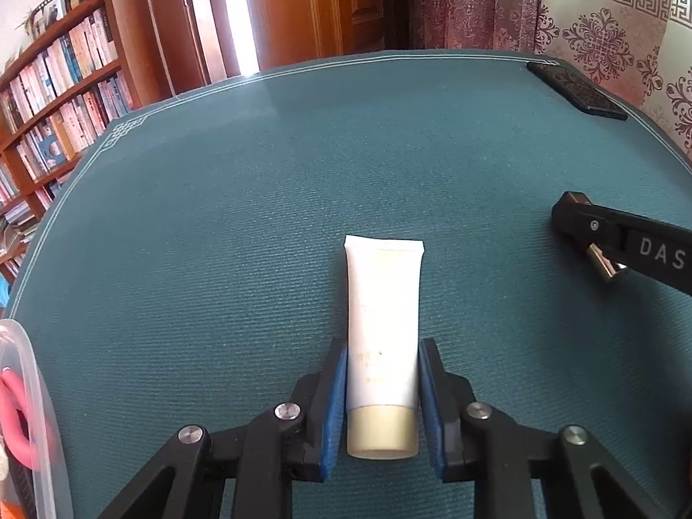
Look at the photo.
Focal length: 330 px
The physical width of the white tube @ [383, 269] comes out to 0.025 m.
